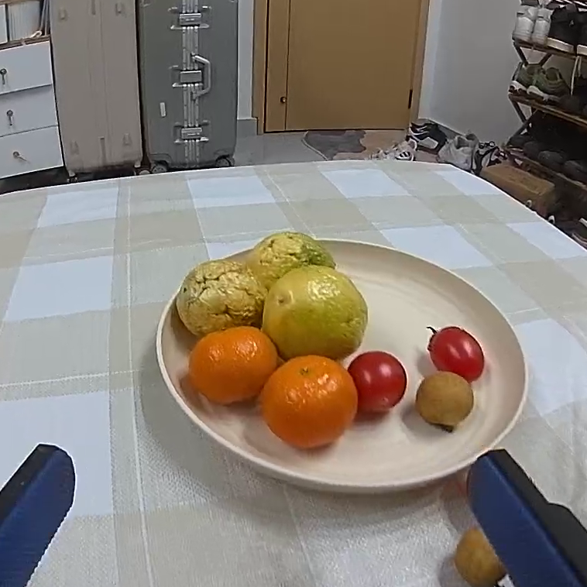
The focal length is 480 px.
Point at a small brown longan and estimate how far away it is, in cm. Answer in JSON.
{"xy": [478, 564], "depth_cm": 17.7}
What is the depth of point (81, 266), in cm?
41.1
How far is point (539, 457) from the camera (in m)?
0.238
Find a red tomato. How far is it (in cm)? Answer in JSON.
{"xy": [380, 379], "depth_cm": 26.2}
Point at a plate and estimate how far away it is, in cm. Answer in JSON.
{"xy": [384, 453], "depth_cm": 25.2}
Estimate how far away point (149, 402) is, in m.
0.284
